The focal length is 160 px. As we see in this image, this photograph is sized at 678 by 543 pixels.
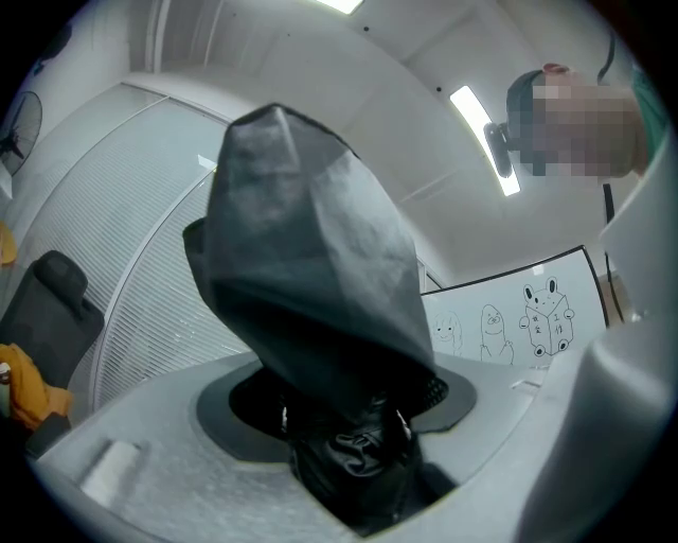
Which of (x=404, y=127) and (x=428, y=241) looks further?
(x=428, y=241)

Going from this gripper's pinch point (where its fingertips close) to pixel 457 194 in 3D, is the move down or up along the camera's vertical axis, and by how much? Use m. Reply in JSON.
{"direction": "up", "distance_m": 1.136}

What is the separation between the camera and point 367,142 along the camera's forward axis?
1806 millimetres

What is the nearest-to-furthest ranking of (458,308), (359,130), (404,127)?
1. (458,308)
2. (404,127)
3. (359,130)

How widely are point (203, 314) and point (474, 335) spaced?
139.2 centimetres

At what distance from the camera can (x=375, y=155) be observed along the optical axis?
6.237 feet

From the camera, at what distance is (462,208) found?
2026mm

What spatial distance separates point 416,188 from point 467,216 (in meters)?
0.979

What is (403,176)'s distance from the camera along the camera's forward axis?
6.610 ft

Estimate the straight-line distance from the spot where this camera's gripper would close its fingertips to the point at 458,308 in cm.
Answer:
105.1

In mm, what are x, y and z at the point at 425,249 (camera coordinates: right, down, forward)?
(1232, -275, 2130)

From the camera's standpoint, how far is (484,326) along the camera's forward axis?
660mm

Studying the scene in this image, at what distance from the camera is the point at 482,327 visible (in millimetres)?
668

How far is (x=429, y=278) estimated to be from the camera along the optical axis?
2111 mm

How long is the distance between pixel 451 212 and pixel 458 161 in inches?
32.45

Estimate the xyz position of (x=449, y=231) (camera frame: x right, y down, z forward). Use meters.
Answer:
(1.929, -0.652, 2.445)

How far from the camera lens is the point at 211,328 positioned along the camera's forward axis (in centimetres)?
61.5

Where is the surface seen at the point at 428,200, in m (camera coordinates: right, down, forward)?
(1.356, -1.036, 2.150)

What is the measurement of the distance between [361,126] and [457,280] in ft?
9.602

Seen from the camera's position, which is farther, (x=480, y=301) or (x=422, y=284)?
(x=422, y=284)

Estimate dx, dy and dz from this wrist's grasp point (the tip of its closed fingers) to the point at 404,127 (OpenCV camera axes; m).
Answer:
(0.779, -1.774, 1.384)

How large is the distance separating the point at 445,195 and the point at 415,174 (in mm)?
554

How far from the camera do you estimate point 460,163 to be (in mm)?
1546

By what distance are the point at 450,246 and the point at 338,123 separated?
281.6 centimetres

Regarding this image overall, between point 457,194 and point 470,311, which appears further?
point 457,194

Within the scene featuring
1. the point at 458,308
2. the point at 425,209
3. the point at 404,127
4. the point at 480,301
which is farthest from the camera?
the point at 425,209

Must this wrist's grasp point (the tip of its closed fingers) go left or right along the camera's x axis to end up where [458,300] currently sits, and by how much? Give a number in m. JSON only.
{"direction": "right", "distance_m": 0.740}
